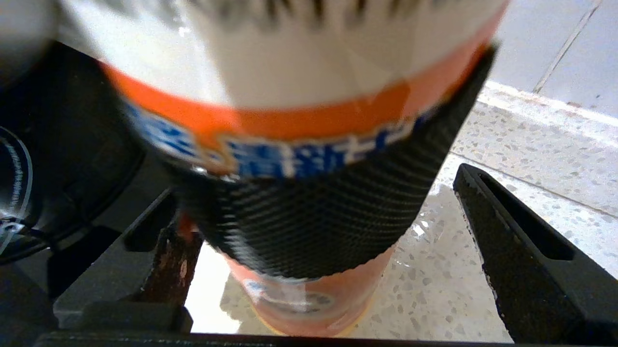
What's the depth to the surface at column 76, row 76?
0.237 m
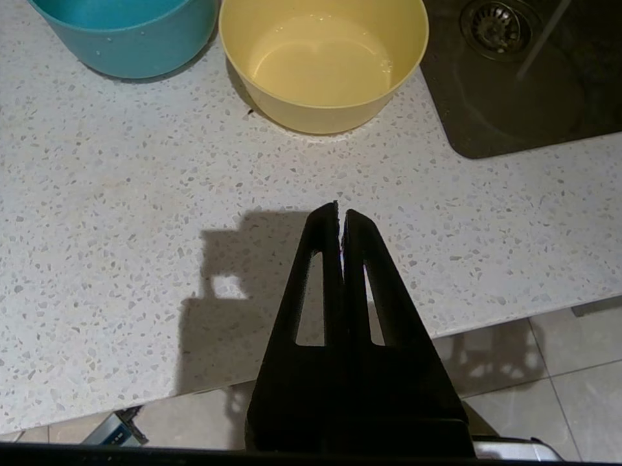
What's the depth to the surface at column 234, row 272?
0.247 m
